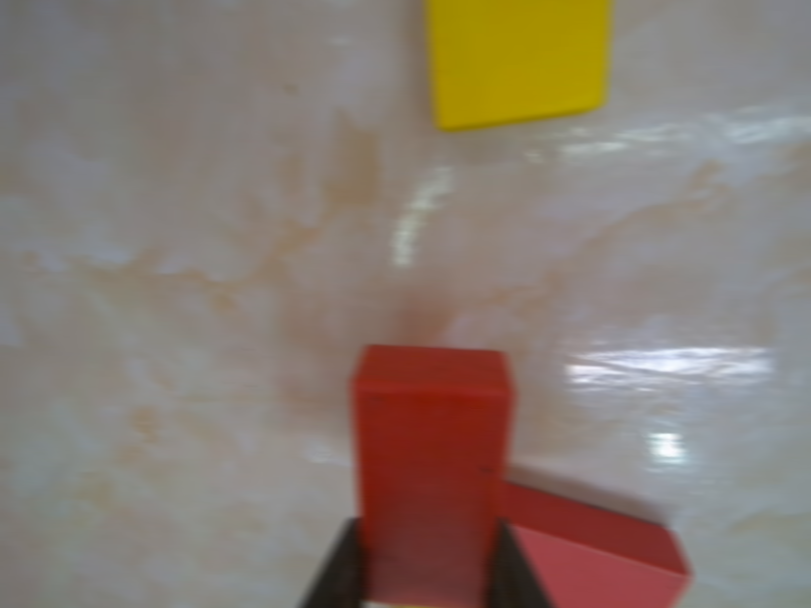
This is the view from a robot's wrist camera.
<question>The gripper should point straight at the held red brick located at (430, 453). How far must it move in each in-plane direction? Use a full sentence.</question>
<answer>Relative to where the gripper currently aims, the held red brick located at (430, 453) lies 0.1 centimeters to the right and 3.5 centimeters up.</answer>
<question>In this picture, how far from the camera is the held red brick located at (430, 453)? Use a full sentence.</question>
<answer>Seen from the camera, the held red brick located at (430, 453) lies at a depth of 7.2 centimeters.</answer>
